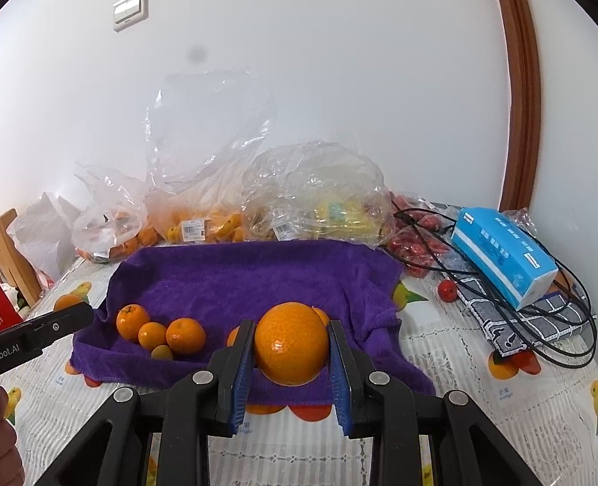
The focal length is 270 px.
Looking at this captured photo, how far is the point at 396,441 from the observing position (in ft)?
0.156

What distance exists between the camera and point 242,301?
31.5cm

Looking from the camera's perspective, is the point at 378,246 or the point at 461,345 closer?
the point at 461,345

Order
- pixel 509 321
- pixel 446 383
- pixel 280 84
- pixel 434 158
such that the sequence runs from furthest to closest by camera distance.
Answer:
1. pixel 434 158
2. pixel 280 84
3. pixel 509 321
4. pixel 446 383

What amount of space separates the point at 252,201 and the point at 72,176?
567 millimetres

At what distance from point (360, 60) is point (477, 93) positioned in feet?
0.826

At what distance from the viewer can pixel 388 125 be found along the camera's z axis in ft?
1.480

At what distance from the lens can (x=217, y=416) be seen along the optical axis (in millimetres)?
60

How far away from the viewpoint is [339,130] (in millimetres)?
464

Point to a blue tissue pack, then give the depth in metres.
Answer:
[502, 249], 0.261 metres

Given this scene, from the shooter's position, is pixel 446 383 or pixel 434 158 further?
pixel 434 158

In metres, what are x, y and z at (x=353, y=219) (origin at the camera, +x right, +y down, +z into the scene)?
(0.070, -0.030, 0.337)

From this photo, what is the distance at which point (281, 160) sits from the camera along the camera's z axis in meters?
0.251

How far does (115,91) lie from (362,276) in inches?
24.41

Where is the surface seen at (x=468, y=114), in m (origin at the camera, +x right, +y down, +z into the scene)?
(0.345, -0.268, 0.416)

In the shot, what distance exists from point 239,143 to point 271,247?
0.483 feet

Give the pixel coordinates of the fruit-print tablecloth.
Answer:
(480, 402)

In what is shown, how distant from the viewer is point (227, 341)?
0.238 metres

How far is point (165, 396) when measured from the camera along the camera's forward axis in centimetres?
6.6
